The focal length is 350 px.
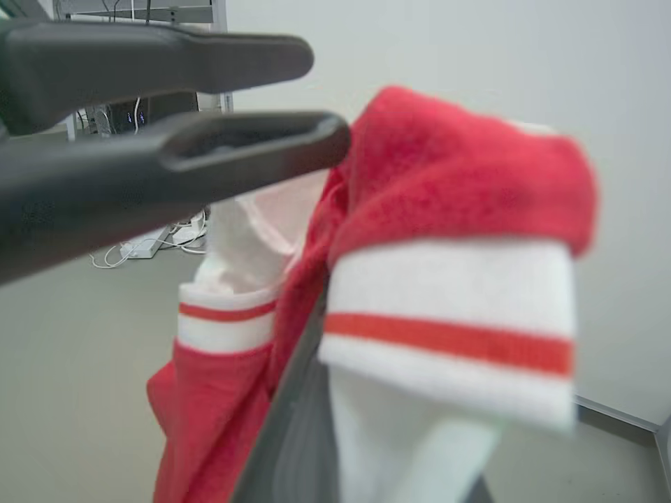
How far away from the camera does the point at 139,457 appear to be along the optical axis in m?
0.582

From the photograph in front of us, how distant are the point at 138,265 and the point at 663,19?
128.0 centimetres

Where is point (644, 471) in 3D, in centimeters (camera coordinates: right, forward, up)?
(54.8, 53.9, -39.4)

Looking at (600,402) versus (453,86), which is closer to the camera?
(453,86)

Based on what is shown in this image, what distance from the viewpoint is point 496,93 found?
1.555ft

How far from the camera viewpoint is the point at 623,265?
18.51 inches

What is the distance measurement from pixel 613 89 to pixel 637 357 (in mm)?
424

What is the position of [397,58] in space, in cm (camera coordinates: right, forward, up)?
(9.7, 53.0, 30.7)

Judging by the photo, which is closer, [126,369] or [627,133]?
[627,133]

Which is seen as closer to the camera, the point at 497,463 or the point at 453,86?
the point at 453,86

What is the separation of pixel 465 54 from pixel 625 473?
2.481ft

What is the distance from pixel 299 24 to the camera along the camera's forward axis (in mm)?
595

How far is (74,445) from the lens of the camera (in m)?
0.597

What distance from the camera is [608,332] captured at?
0.519m

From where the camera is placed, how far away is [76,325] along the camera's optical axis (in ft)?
2.807

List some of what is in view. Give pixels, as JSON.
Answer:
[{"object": "striped cuff", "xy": [451, 335]}]

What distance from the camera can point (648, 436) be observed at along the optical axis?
594 millimetres

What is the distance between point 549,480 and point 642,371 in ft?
0.798
